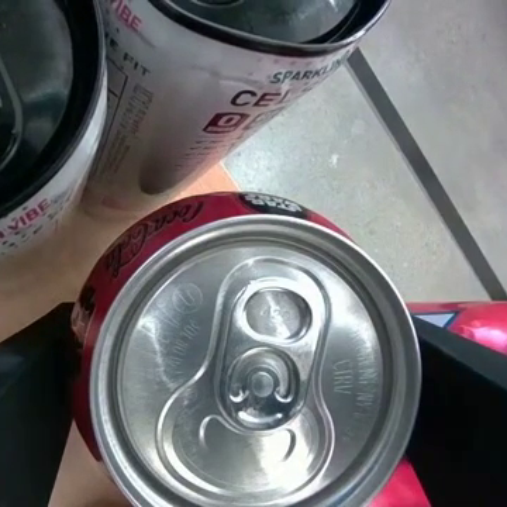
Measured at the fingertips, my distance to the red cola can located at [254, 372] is 1.4 in.
